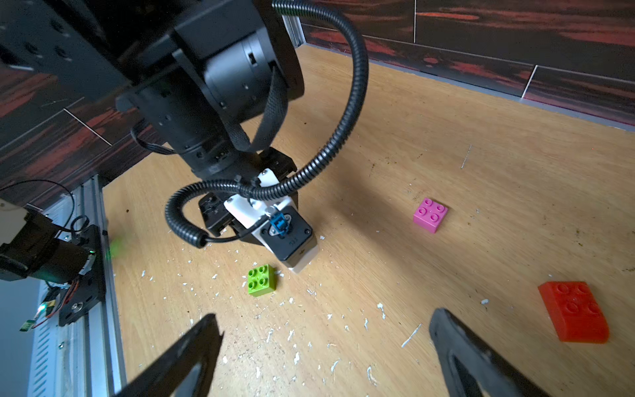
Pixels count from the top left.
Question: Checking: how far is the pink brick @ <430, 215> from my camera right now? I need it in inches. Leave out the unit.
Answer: 11.4

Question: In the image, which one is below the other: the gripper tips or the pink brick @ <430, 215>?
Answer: the gripper tips

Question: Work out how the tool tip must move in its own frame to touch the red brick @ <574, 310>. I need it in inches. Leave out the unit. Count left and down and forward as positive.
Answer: [-9.2, 3.6, 3.1]

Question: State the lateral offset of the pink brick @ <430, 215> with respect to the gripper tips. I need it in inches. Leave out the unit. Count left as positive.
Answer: -5.6

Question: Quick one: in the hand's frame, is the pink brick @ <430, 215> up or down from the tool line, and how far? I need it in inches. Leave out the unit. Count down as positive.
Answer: 2.5

